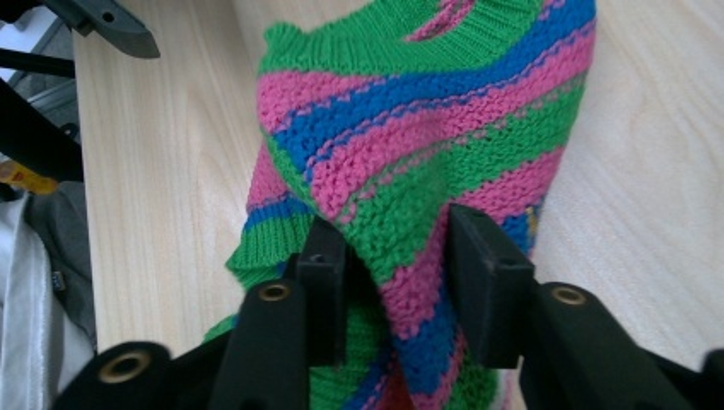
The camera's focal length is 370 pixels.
Input: Tell me the distance from the camera to the cloth at (402, 212). Give it in centimeters. Tell me briefly.
Output: Around 9 centimetres.
Input: Compute the depth of the point at (147, 200) in camera coordinates. Give it in centimeters. Tell me briefly.
Output: Approximately 18 centimetres.
Input: Who's farther from the camera here, the point at (446, 250) or the point at (678, 64)? Tell me briefly.
Output: The farther one is the point at (678, 64).
Input: Using depth, how far is the point at (147, 200) from the cloth at (402, 212) (centimeters)? Tell me briefly.
Output: Roughly 15 centimetres.
Input: So how far is the point at (678, 64) from the point at (661, 192) (centimeters)? Tell me briefly.
Output: roughly 6 centimetres
